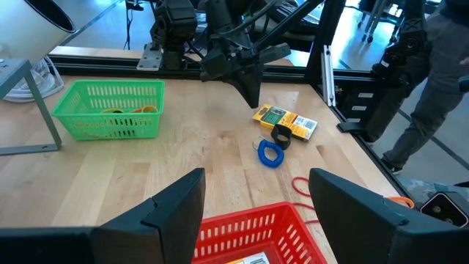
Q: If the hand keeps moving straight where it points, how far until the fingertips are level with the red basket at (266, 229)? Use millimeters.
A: Approximately 111 millimetres
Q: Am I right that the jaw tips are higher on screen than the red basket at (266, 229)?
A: Yes
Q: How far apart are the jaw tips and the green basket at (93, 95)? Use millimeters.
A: Approximately 427 millimetres
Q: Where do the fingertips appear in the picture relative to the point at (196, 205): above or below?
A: Above
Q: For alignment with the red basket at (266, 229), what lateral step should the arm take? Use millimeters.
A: Right by 22 millimetres
